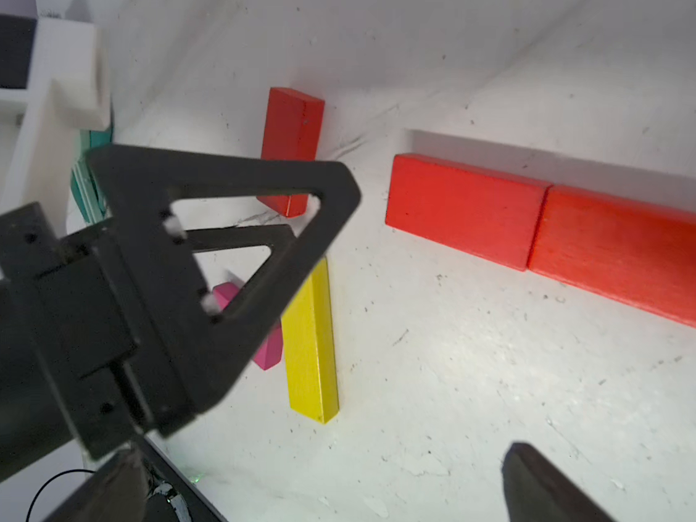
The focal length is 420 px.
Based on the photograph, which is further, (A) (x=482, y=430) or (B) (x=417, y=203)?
(A) (x=482, y=430)

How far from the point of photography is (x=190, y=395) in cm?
9.7

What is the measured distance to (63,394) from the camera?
3.88 inches

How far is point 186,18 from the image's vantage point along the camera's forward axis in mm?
264

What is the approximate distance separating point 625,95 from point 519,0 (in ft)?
0.16

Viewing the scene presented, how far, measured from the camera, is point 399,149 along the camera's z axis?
19.1cm

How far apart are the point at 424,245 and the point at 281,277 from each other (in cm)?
9.2

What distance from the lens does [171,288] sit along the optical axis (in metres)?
0.10

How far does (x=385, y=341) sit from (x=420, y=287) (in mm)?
37

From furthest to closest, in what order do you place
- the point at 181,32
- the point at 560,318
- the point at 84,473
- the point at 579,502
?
the point at 84,473 > the point at 181,32 > the point at 560,318 > the point at 579,502

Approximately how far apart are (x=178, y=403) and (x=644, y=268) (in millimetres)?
139

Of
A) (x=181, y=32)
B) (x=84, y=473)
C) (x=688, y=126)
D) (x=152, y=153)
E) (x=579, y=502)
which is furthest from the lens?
(x=84, y=473)

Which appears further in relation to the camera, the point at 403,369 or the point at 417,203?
the point at 403,369

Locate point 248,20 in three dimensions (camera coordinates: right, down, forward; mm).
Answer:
(-58, -131, 230)

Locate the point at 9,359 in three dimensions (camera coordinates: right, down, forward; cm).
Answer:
(-9.6, 2.6, 11.2)

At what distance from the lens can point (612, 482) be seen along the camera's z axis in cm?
17.0

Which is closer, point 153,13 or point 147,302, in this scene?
point 147,302

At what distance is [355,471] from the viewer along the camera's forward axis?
0.26 metres

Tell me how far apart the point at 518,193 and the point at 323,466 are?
206mm

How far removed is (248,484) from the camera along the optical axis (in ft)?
1.11

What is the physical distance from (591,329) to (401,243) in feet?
0.27

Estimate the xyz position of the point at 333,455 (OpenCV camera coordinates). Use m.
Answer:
(-0.010, 0.112, 0.267)

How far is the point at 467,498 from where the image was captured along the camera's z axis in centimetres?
21.2
